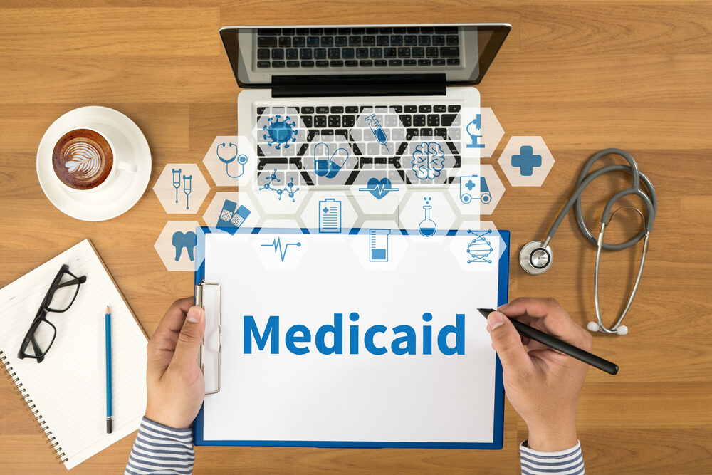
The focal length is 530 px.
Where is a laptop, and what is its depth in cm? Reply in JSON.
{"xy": [361, 100], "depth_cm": 64.9}
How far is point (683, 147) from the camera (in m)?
0.679
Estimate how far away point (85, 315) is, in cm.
66.6
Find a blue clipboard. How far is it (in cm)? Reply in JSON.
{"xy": [372, 444], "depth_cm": 62.7}
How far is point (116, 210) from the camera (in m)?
0.657
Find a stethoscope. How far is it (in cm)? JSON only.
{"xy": [543, 253], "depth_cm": 64.3}
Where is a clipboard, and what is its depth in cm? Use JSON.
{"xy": [227, 355], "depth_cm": 61.2}
